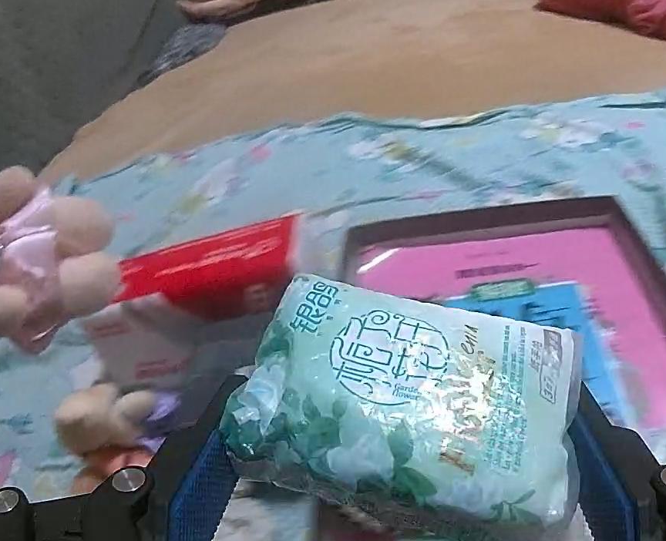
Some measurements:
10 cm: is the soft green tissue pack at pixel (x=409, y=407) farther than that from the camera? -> nope
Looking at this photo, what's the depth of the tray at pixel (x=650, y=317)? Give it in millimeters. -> 267 mm
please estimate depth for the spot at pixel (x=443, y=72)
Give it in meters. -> 0.715 m
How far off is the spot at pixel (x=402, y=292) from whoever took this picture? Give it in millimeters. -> 346 mm
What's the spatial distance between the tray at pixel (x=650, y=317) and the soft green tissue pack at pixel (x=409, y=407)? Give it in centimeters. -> 26.8 cm
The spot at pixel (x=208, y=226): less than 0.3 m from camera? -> nope
